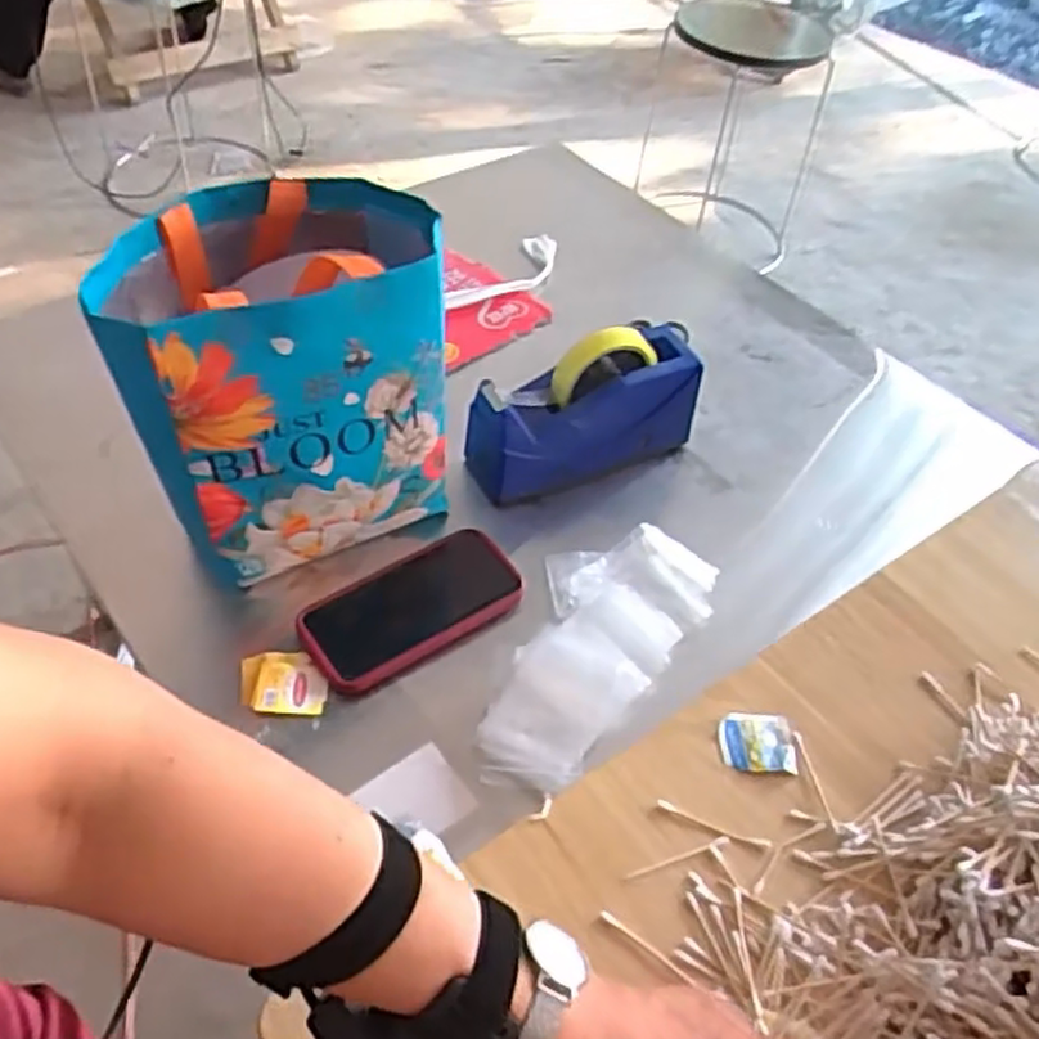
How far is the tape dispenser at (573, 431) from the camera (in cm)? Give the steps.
Edges: (464, 449), (702, 369)
Physical span ~ 21.9 cm
Span in the image = sqrt((702 - 464)**2 + (449 - 369)**2) = 251 px
Focal length ~ 940 px
Depth = focal length * physical span / span in the image = 940 * 21.9 / 251 = 82.0 cm
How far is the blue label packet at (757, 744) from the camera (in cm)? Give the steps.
Edges: (717, 744), (795, 744)
Physical span ~ 5.1 cm
Span in the image = 795 - 717 = 78 px
Depth = focal length * physical span / span in the image = 940 * 5.1 / 78 = 61.5 cm
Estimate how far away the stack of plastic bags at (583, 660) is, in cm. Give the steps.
Edges: (674, 539), (483, 770)
Physical span ~ 22.9 cm
Span in the image = sqrt((674 - 483)**2 + (770 - 539)**2) = 300 px
Depth = focal length * physical span / span in the image = 940 * 22.9 / 300 = 71.8 cm
